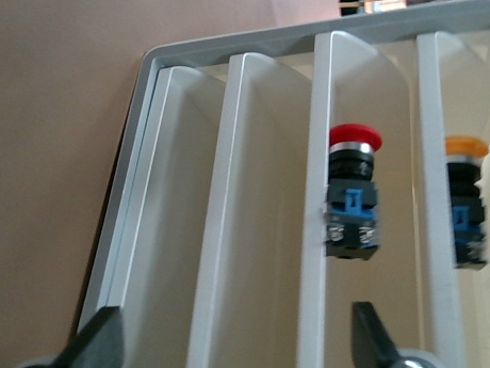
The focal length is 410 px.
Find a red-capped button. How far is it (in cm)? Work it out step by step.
Pixel: (350, 132)
Edge pixels: (329, 133), (381, 139)
Span in pixels = sqrt((381 - 329)^2 + (139 - 133)^2) = 52 px
Physical span: about 3.2 cm
Depth = focal length * physical span / span in pixels = 410 * 3.2 / 52 = 25.2 cm
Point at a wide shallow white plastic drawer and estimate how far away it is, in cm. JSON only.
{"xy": [234, 301], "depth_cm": 26.5}
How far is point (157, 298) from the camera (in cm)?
29.8
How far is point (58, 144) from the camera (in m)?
0.255
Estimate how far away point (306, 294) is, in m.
0.218
